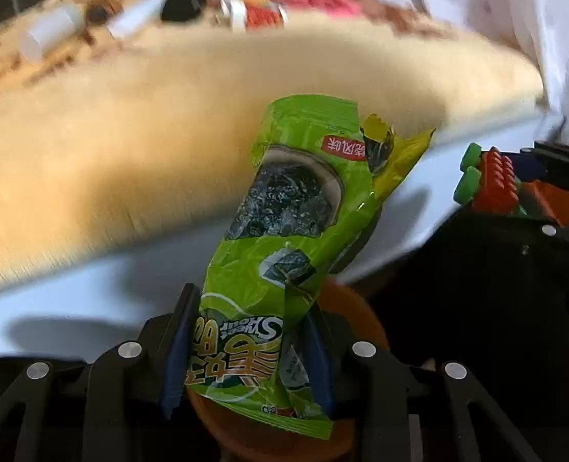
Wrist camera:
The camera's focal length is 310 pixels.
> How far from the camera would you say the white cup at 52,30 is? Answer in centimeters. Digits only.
22.4
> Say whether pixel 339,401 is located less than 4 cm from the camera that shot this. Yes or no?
no
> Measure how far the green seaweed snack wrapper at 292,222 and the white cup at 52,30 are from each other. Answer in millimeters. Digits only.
362
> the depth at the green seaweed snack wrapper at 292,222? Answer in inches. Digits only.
3.5
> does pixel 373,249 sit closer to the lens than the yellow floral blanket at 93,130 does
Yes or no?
no
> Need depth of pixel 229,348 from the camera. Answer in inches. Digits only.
3.5
